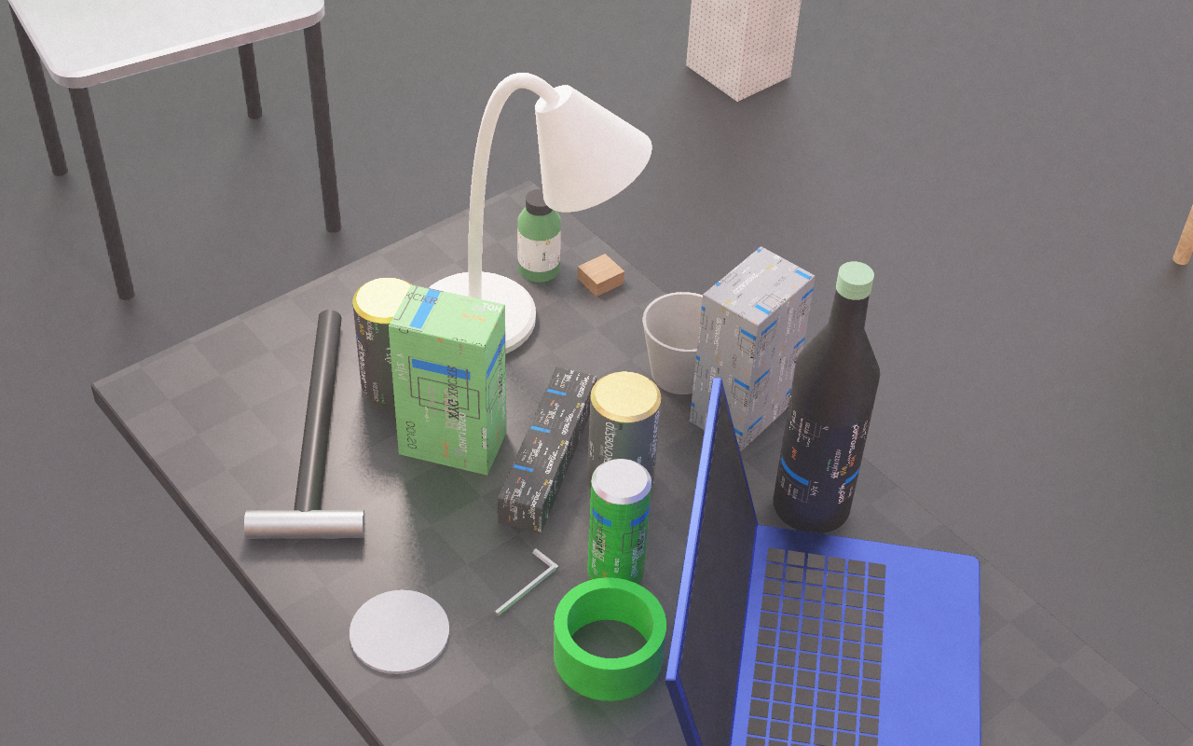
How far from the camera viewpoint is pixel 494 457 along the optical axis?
1.61 metres

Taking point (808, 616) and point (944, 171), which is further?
point (944, 171)

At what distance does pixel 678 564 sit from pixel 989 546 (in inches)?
40.86

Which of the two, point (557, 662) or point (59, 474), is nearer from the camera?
point (557, 662)

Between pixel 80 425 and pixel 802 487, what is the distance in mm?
1432

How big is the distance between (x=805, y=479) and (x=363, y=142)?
5.823 feet

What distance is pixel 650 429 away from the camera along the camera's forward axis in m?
1.51

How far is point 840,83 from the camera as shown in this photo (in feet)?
10.71

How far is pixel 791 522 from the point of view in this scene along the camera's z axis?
5.120ft

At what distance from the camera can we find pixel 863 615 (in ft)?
4.85

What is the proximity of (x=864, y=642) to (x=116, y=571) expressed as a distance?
129.0 centimetres

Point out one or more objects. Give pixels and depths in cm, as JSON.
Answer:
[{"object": "hammer", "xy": [312, 458], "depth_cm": 157.4}]

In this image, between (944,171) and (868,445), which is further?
(944,171)

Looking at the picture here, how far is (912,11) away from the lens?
345.9 centimetres

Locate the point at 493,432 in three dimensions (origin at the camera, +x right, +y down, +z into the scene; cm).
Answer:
(-10.1, 5.8, 158.3)

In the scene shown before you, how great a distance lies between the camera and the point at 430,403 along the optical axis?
5.079 feet

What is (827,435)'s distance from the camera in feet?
4.80

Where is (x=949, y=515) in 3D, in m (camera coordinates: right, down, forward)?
(0.538, 0.217, 2.470)
